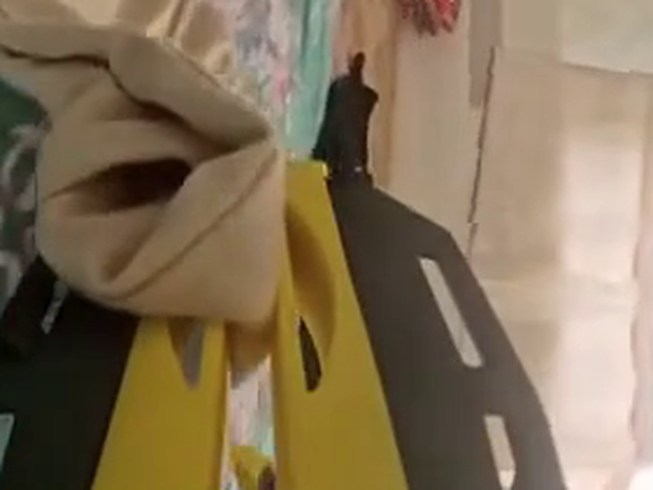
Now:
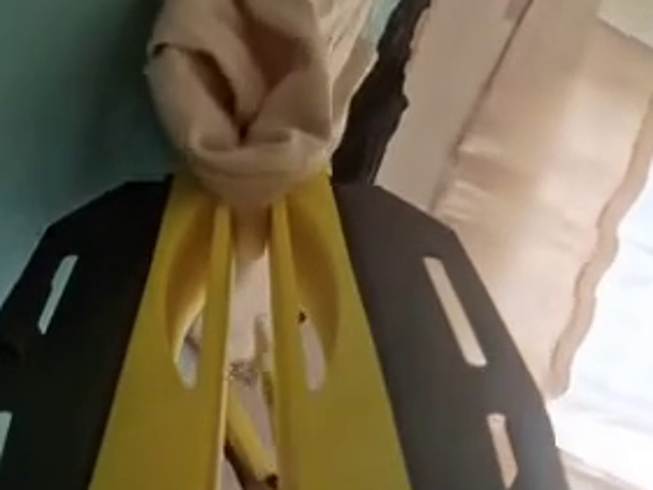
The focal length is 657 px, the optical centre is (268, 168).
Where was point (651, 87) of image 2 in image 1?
[642, 113]
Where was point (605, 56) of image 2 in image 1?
[585, 103]
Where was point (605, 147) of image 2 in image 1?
[614, 193]
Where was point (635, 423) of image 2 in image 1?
out of view
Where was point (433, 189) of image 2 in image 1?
hidden
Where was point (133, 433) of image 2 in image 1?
moved
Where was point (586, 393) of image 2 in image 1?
out of view
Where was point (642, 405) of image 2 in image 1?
out of view
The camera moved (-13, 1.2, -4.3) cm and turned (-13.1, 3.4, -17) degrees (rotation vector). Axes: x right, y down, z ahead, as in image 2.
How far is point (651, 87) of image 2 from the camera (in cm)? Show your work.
In image 1: (642, 113)
Lens distortion: too large to triangulate
Depth ≈ 179.6 cm
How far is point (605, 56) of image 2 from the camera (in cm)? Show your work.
In image 1: (585, 103)
Lens distortion: too large to triangulate
Depth ≈ 181.7 cm
